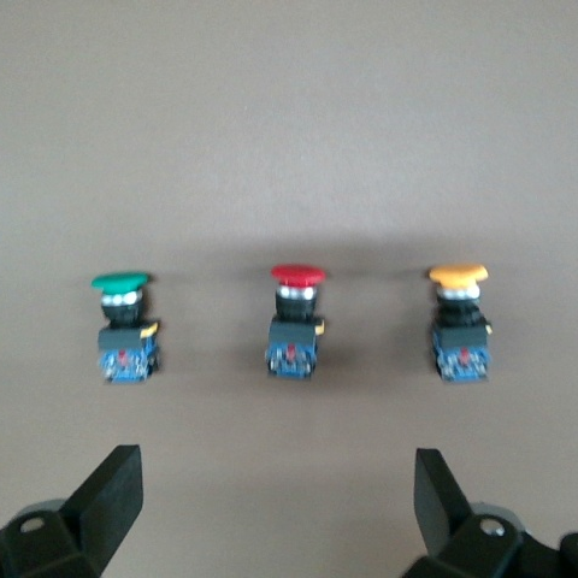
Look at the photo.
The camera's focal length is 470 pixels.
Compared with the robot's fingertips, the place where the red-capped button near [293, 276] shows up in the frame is higher.
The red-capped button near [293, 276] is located 17.5 cm from the end effector's fingertips.
